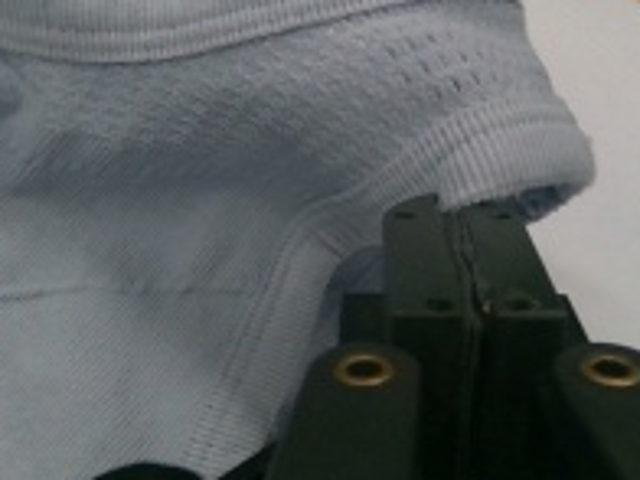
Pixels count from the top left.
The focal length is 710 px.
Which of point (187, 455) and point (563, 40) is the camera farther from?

point (563, 40)

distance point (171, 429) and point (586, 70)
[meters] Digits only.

0.215

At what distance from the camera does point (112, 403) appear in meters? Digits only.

0.158

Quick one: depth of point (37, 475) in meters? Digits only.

0.142

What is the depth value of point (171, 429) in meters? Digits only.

0.152

